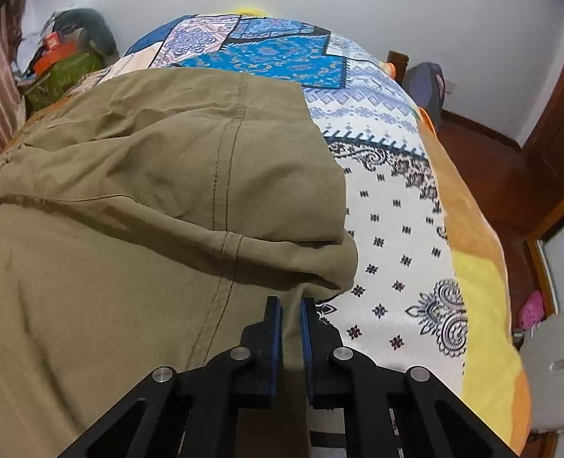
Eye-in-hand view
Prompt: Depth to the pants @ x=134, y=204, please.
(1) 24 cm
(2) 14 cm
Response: 2

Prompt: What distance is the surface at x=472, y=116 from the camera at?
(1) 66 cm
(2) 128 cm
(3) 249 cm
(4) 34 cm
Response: 2

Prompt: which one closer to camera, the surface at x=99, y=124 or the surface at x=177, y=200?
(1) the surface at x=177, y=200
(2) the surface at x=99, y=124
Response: 1

